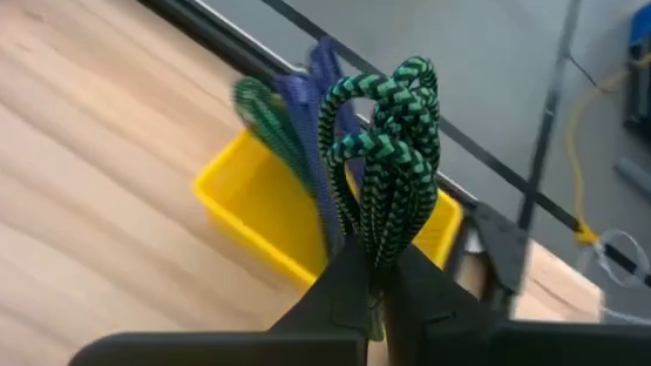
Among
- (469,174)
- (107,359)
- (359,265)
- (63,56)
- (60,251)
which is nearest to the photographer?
(107,359)

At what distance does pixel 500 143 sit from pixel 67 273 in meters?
1.768

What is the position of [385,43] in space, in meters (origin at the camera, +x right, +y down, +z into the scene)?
(0.269, -0.620, 1.695)

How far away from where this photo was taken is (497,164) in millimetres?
1644

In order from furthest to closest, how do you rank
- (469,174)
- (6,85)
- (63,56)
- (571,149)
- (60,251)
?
(571,149) → (469,174) → (63,56) → (6,85) → (60,251)

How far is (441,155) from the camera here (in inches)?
61.16

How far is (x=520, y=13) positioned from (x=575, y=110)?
2.212 ft

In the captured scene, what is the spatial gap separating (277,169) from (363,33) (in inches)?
60.62

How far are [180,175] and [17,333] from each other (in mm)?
124

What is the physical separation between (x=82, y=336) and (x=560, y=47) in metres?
2.684

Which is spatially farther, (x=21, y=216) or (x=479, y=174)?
(x=479, y=174)

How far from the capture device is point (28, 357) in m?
0.200

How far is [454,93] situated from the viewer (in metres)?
1.727

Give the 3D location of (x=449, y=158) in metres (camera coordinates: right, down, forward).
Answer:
(0.515, -0.099, 1.561)

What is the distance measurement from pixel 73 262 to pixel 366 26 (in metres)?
1.684

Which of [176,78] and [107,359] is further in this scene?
[176,78]

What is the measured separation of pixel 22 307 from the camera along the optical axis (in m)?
0.207

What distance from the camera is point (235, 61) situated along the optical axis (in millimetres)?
318

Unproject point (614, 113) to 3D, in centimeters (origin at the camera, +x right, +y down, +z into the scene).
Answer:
(167.0, -40.4, 214.4)

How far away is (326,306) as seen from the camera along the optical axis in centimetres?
6.5

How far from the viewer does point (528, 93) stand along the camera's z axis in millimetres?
1929

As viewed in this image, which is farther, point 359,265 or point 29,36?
point 29,36

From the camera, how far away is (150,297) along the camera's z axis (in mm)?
231
